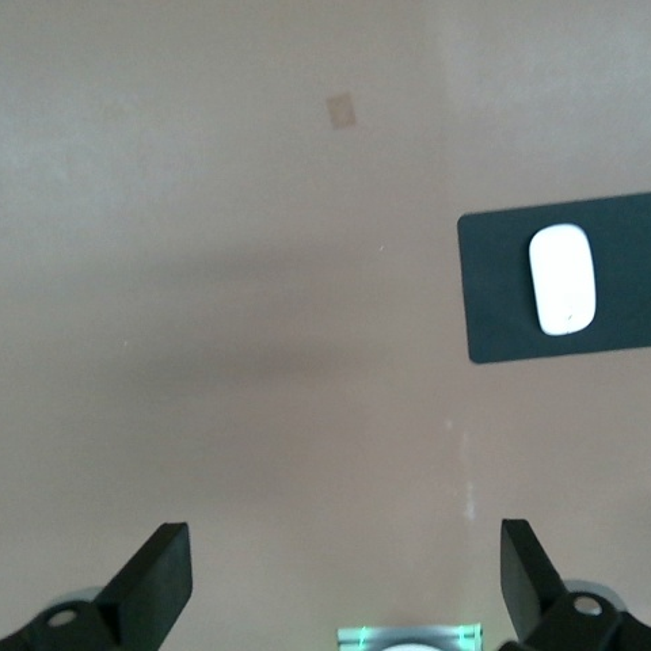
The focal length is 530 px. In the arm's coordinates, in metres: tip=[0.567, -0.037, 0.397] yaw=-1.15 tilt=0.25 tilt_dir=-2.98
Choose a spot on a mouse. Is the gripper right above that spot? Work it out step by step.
Mouse: at (563, 278)
Going straight down, the gripper lands at: (396, 264)
Offset right in the image ≈ 0.170 m
Offset up in the image ≈ -0.014 m
Image right, in the arm's axes = (cos(yaw), sin(yaw)) = (cos(-1.15), sin(-1.15)) = (0.408, -0.913)
Image up, in the arm's axes = (-sin(yaw), cos(yaw)) = (0.913, 0.408)
Move = offset right × image right + offset up × image up = 0.170 × (0.408, -0.913) + (-0.014) × (0.913, 0.408) = (0.057, -0.161) m
New position = tip + move = (0.567, -0.037) + (0.057, -0.161) = (0.624, -0.198) m
Distance to move = √(0.057² + (-0.161)²) = 0.171 m
Lined up (within 0.02 m)? 0.171 ≥ 0.02, so no
